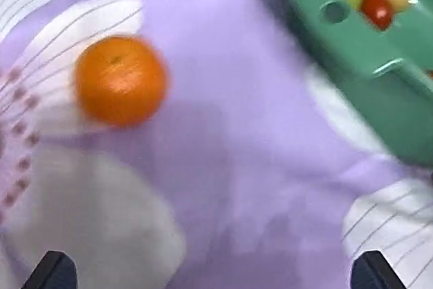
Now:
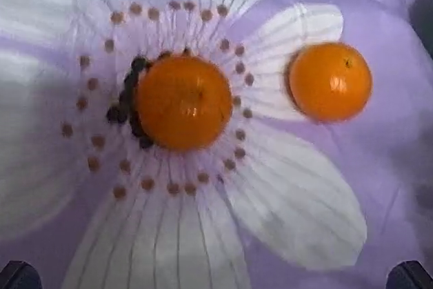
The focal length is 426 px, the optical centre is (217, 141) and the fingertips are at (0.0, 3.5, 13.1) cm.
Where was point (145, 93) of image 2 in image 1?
out of view
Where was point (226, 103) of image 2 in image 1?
out of view
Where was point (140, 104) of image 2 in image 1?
out of view
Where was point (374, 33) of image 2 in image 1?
[190, 8]
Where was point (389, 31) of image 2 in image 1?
[213, 0]
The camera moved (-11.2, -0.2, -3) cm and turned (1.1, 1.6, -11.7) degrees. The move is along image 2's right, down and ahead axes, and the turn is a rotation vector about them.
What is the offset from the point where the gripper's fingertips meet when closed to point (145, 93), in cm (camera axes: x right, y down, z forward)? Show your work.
Same point in image 1: out of view, so can't triangulate
Depth ≈ 17.9 cm
Right of the camera = (x - centre x) × depth / focal length = (145 - 217) × 17.9 / 426 = -3.0 cm
Down from the camera = (y - centre y) × depth / focal length = (93 - 141) × 17.9 / 426 = -2.0 cm
Offset = (right, down, depth) - fingertips = (-3.0, -2.0, 17.9) - (0.0, 3.5, 13.1) = (-3.0, -5.5, 4.8) cm
Would closing now pinch that exact spot? no
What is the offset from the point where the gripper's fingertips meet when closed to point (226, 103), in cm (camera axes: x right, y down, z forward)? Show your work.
Same point in image 1: out of view, so can't triangulate
Depth ≈ 18.6 cm
Right of the camera = (x - centre x) × depth / focal length = (226 - 217) × 18.6 / 426 = 0.4 cm
Down from the camera = (y - centre y) × depth / focal length = (103 - 141) × 18.6 / 426 = -1.7 cm
Offset = (right, down, depth) - fingertips = (0.4, -1.7, 18.6) - (0.0, 3.5, 13.1) = (0.4, -5.2, 5.5) cm
Would closing now pinch that exact spot? no
